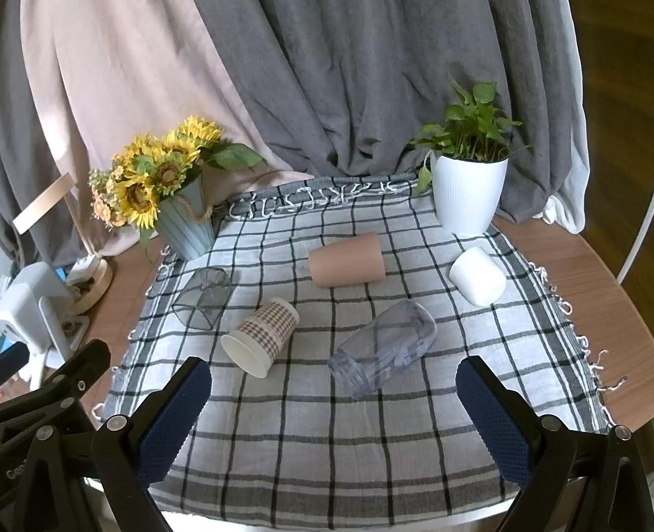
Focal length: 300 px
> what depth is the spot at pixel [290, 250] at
564 mm.
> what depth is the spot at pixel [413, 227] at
558 mm.
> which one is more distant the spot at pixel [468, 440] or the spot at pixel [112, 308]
The spot at pixel [112, 308].
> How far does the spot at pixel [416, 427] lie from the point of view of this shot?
289 mm.
